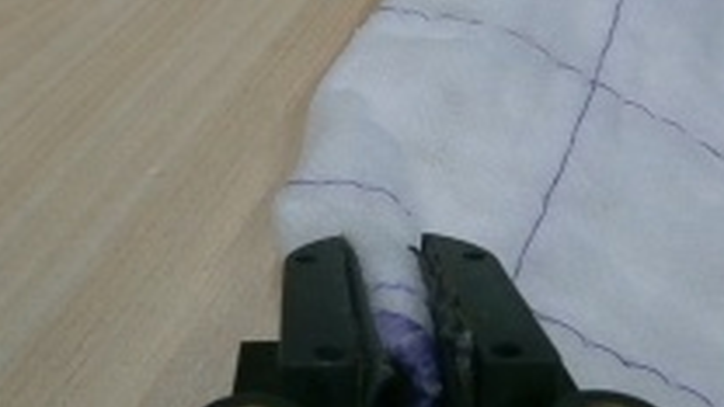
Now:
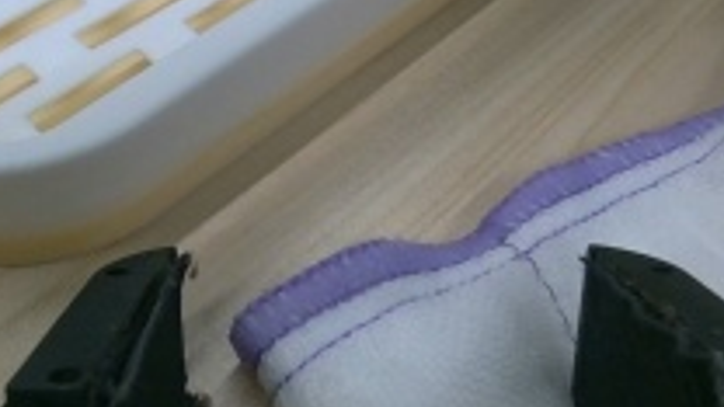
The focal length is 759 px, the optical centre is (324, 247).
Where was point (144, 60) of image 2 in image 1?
out of view
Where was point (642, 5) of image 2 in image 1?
out of view
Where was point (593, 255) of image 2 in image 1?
on the gripper
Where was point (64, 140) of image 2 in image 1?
out of view
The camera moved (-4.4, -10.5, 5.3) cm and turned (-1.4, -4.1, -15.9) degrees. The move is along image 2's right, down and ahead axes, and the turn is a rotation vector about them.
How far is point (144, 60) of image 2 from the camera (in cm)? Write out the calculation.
Match in image 1: out of view, so can't triangulate
Depth by eye ≈ 12.3 cm
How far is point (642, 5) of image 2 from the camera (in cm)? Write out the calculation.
Match in image 1: out of view, so can't triangulate
Depth by eye ≈ 16.2 cm
